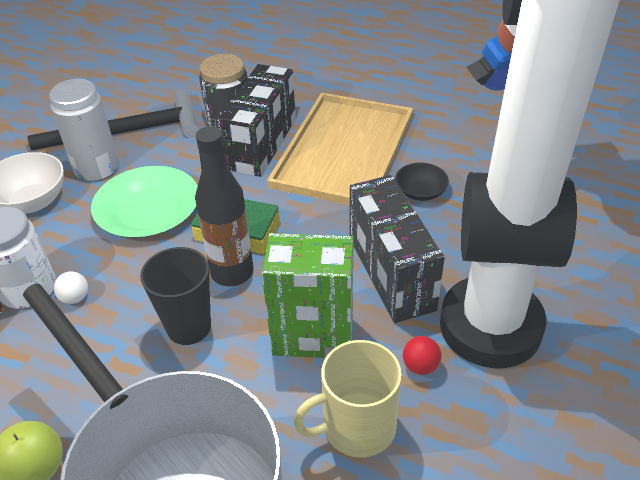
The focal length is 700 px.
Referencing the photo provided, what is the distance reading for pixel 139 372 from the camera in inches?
33.66

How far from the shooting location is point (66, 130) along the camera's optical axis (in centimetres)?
104.4

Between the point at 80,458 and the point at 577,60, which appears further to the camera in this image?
the point at 80,458

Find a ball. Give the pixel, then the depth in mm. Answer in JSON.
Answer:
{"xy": [70, 287], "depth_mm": 908}

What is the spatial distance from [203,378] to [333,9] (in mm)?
1023

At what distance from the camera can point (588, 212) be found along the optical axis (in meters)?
1.034

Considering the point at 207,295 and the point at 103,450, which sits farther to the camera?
the point at 207,295

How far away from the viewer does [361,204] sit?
907mm

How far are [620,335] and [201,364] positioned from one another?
521 mm

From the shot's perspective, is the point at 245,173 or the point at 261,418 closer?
the point at 261,418

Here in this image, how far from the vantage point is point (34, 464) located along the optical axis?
2.350 ft

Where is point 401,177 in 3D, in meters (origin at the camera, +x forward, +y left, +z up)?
(1.081, -0.126, 0.096)

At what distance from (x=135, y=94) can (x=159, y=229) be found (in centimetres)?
39.3

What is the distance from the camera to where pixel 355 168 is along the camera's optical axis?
43.96 inches

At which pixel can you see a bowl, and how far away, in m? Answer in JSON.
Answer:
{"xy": [30, 181], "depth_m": 1.107}

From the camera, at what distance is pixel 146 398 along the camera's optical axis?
726 millimetres

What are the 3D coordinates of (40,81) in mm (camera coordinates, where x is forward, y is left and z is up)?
(1333, 531, 301)

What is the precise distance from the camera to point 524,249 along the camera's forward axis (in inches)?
28.28

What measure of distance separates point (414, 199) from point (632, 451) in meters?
0.452
